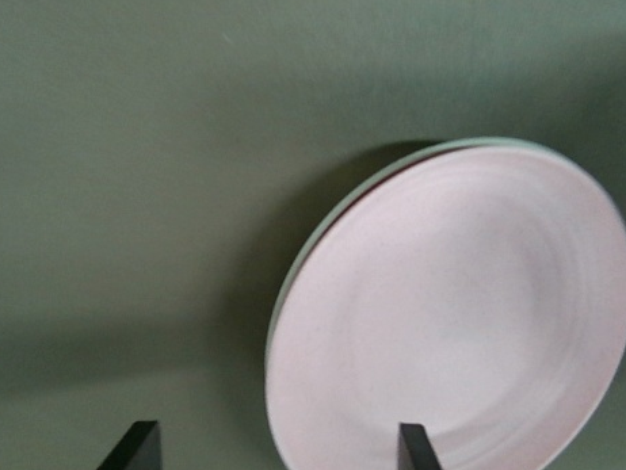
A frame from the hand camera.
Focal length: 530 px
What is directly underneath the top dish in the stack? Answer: Another dish with a pale greenish rim is under it.
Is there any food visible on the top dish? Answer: No, the top dish is empty.
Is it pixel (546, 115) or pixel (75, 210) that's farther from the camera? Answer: pixel (546, 115)
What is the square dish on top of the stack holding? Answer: It's round, not square, and it's empty.
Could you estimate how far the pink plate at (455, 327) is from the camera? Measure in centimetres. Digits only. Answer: 26.2
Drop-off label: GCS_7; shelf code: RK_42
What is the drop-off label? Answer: GCS_7
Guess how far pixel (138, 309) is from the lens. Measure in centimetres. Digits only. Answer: 22.7
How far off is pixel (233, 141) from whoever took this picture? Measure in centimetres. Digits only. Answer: 22.1
